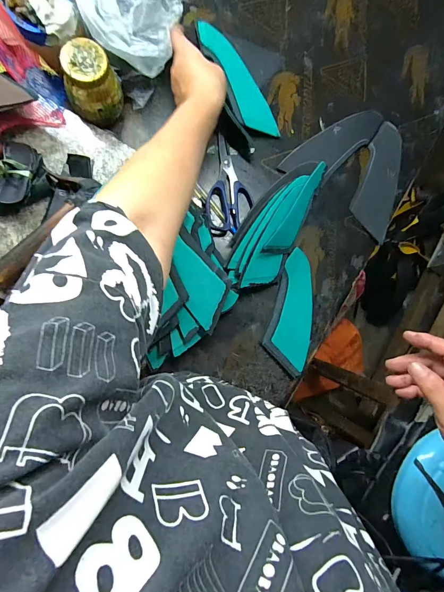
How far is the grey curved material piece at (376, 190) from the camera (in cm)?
53.0
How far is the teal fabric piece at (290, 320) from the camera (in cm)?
49.0
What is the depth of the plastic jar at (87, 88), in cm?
41.8
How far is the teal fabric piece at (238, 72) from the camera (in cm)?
48.5
